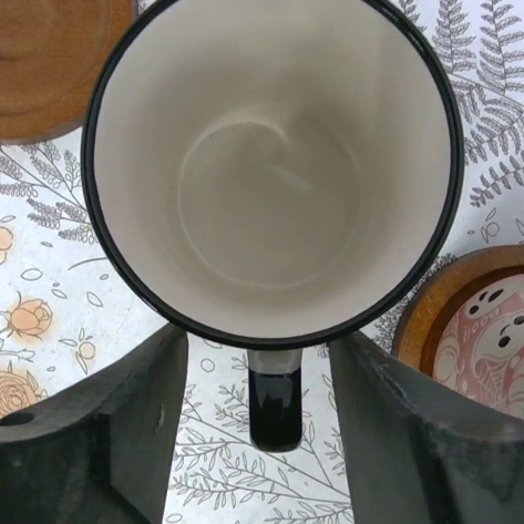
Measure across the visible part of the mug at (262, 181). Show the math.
Actual span ≈ 8.7 cm
Edge pixels: (104, 66), (409, 288)
Apparent span = √((409 − 104)² + (288 − 66)²) = 377 px
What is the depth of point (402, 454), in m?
0.07
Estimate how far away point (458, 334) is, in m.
0.19
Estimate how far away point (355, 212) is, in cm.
14.4
